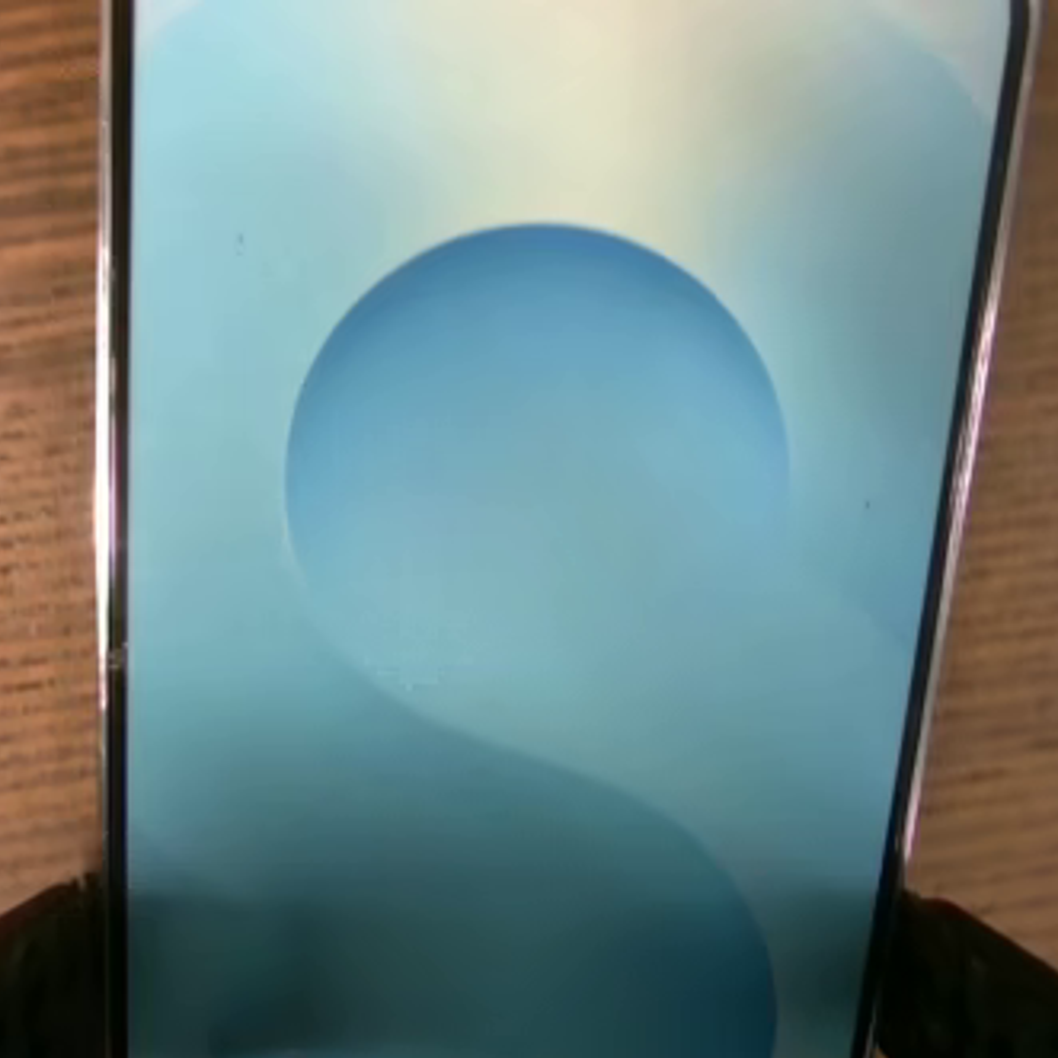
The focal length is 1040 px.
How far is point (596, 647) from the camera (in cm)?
8.5
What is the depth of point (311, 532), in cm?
8.1
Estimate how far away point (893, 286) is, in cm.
8.1
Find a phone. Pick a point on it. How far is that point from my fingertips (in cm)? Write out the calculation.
Where the fingertips would meet: at (502, 946), depth ≈ 9.5 cm
Phone: at (551, 254), depth ≈ 7.9 cm
Forward = object depth − fingertip depth = 7.9 − 9.5 = -1.6 cm
Right of the fingertips ≈ 0.4 cm
Down from the fingertips ≈ -5.8 cm
Total distance = √(forward² + right² + down²) = √((-1.6)² + 0.4² + (-5.8)²) = 6.0 cm
